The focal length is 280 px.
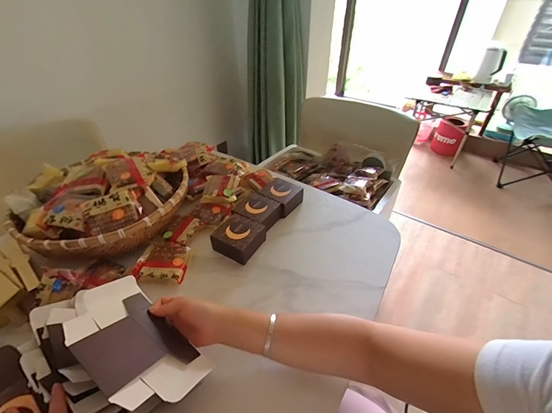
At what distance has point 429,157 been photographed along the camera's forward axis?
198.8 centimetres

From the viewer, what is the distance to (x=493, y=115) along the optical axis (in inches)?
73.46

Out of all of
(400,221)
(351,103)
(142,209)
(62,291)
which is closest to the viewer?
(62,291)

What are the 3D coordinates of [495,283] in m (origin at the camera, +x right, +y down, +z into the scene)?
(1.028, 0.360, 1.330)

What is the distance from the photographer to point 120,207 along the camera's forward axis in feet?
1.79

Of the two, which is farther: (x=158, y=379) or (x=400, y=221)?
(x=400, y=221)

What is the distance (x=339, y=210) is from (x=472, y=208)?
1.52m

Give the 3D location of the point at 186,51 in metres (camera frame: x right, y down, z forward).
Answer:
(-0.566, -0.981, 1.796)

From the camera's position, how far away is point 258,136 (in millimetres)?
1628

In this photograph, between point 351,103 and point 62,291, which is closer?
point 62,291

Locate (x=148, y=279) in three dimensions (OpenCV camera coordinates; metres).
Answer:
(-0.241, 0.139, 0.539)

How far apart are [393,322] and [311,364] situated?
97.5 cm

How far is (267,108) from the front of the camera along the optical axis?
1.49 meters

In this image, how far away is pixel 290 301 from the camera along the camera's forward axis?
52.4cm

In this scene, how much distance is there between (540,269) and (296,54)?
5.084ft

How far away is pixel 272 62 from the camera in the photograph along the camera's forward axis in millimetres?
1364

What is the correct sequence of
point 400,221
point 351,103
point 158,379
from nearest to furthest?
1. point 158,379
2. point 351,103
3. point 400,221

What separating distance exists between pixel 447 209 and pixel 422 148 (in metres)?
0.50

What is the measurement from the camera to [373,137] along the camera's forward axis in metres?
1.08

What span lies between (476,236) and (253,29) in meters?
1.76

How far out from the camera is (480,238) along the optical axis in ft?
5.77

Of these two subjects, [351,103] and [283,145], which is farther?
[283,145]

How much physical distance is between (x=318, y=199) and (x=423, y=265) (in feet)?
3.17
